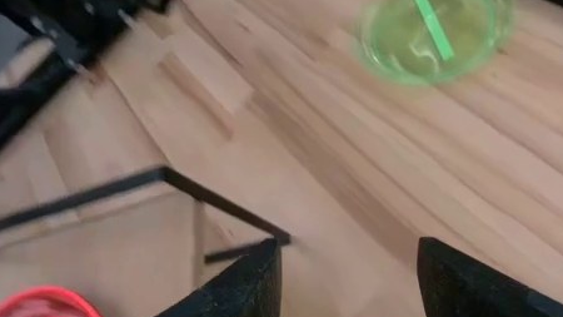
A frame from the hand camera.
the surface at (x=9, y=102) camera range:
65.5 cm
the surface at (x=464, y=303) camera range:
7.5 cm
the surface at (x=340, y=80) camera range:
44.6 cm
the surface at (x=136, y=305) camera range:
25.1 cm
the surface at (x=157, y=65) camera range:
60.2 cm
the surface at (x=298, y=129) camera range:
44.2 cm
